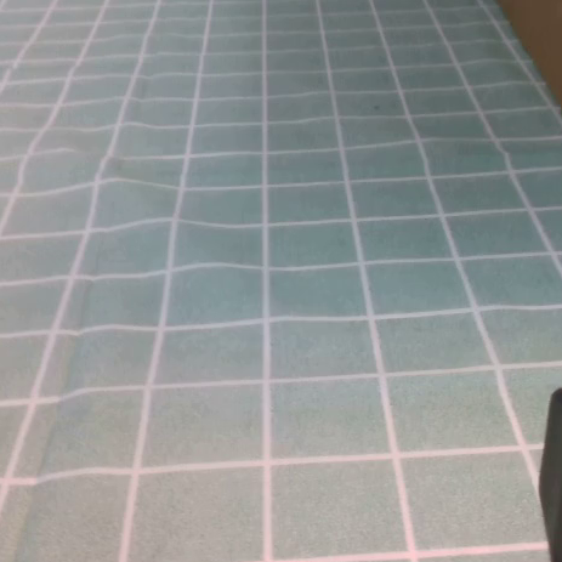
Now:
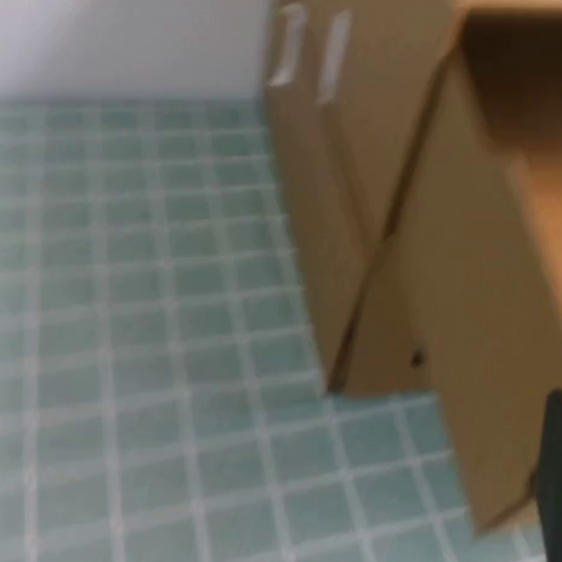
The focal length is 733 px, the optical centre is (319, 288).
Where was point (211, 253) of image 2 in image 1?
[443, 61]
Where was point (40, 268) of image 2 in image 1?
[274, 70]
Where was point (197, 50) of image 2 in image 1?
out of view
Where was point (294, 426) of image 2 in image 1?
[550, 169]
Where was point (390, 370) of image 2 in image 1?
out of view
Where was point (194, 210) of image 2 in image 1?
[423, 38]
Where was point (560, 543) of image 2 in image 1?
on the gripper
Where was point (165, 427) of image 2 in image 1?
[405, 166]
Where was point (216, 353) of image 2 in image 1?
[455, 121]
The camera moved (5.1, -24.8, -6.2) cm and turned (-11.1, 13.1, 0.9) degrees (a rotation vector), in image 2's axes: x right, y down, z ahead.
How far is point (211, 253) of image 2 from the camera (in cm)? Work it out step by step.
Same point in image 1: (443, 61)
Lens distortion: small
Corrected for the turn = (443, 61) rotated by (11.1, -13.1, -0.9) degrees = (272, -104)
Disparity in y = -104 - 253 = -357 px
Pixels from centre = -104 - 288 = -392 px
Depth = (focal length × move down - pixels from centre × move ahead) / disparity = (733 × (-24.8) - (-392) × (-6.2)) / (-357) = (-18178.4 - 2430.4) / (-357) = -20608.8 / (-357) = 57.7 cm
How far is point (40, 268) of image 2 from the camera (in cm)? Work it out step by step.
Same point in image 1: (274, 70)
Lens distortion: small
Corrected for the turn = (274, 70) rotated by (11.1, -13.1, -0.9) degrees = (83, -109)
Disparity in y = -109 - 268 = -377 px
Pixels from centre = -109 - 288 = -397 px
Depth = (focal length × move down - pixels from centre × move ahead) / disparity = (733 × (-24.8) - (-397) × (-6.2)) / (-377) = (-18178.4 - 2461.4) / (-377) = -20639.8 / (-377) = 54.7 cm
